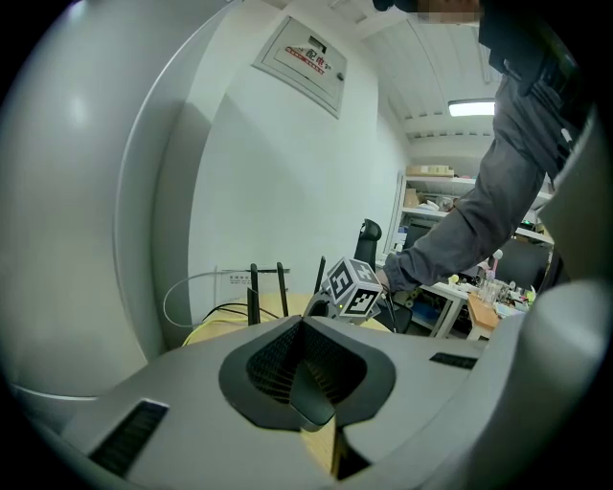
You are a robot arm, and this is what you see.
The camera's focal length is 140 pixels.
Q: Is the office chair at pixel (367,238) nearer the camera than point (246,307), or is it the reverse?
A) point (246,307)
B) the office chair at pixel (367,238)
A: A) point (246,307)
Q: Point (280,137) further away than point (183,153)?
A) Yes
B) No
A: A) Yes
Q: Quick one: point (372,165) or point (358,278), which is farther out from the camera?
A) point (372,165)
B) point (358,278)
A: A) point (372,165)
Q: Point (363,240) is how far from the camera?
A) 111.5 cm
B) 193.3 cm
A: A) 111.5 cm
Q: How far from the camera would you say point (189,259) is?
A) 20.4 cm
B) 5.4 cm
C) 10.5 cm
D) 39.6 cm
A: D) 39.6 cm
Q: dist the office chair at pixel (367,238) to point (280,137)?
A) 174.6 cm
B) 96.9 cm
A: B) 96.9 cm
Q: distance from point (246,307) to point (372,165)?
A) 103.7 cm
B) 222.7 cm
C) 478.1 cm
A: A) 103.7 cm
